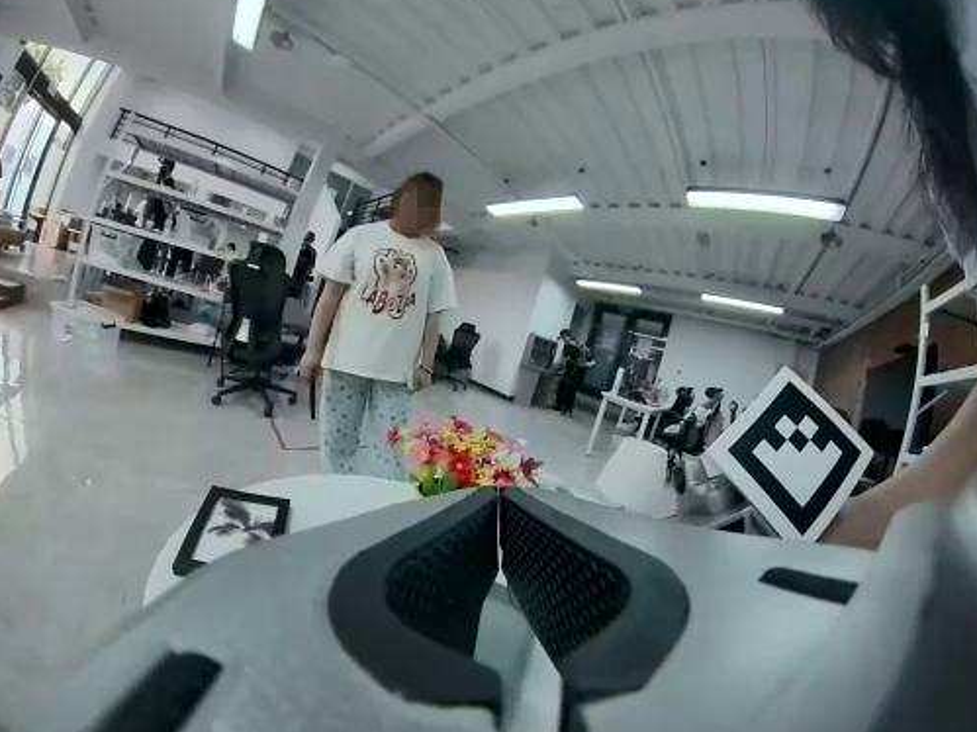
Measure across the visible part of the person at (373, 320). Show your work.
Real size: about 48.6 cm
Endpoints: (315, 310), (438, 332)
Size in the image = sqrt((438 - 315)^2 + (332 - 310)^2) = 125 px
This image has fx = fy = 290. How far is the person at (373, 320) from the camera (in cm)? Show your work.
Depth = focal length * real size / size in the image = 290 * 48.6 / 125 = 112.8 cm
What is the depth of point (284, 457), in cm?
136.7
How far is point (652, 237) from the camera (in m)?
3.484
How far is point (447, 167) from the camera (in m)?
3.298
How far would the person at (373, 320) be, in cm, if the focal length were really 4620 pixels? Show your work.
Depth = focal length * real size / size in the image = 4620 * 48.6 / 125 = 1796.3 cm
